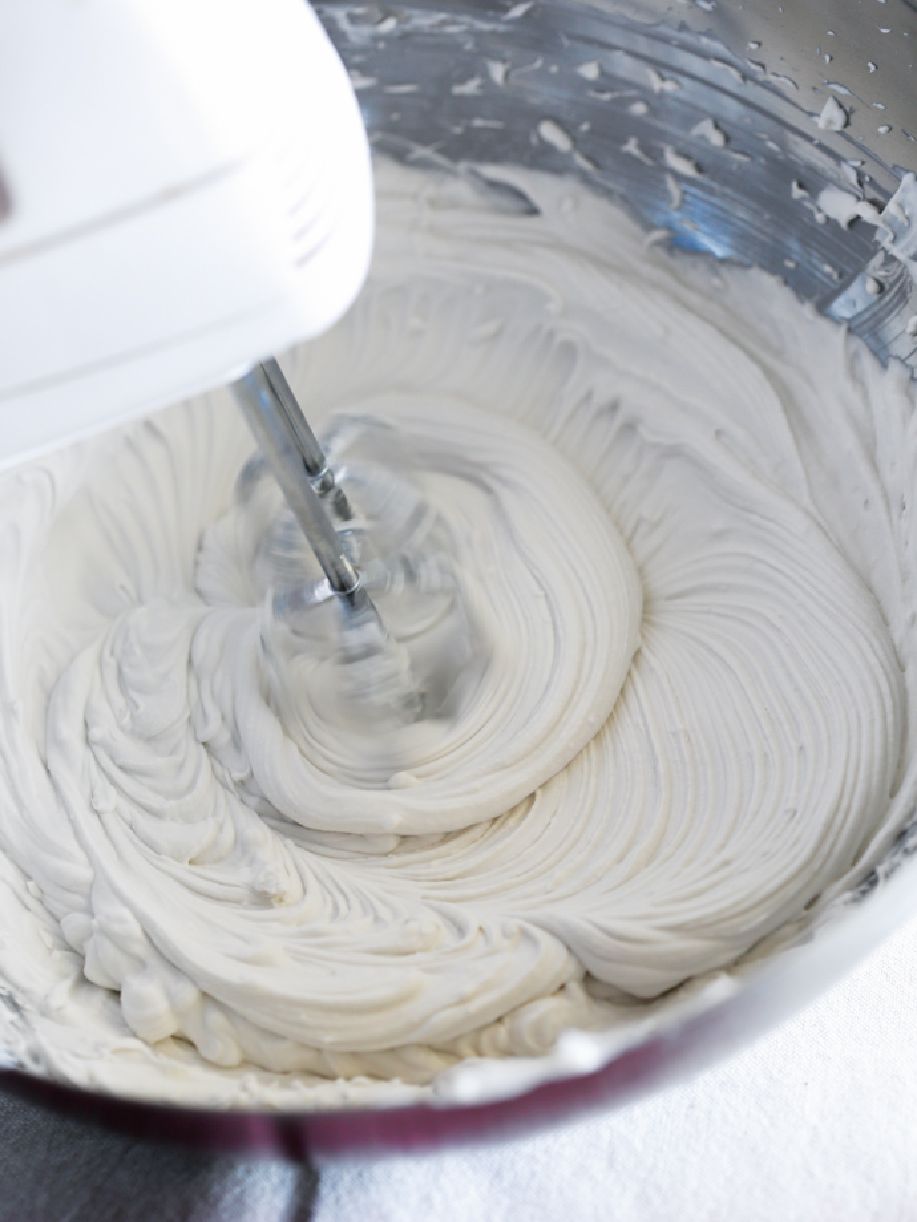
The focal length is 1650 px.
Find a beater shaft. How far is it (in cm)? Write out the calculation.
Pixel: (299, 469)
Edges: (254, 368), (355, 599)
Size in the image = sqrt((355 - 254)^2 + (599 - 368)^2) = 252 px
Real size ≈ 7.0 cm
Distance from the camera = focal length * real size / size in the image = 1650 * 7.0 / 252 = 45.8 cm
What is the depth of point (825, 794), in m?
0.458
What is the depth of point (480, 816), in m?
0.494
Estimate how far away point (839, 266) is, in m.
0.523
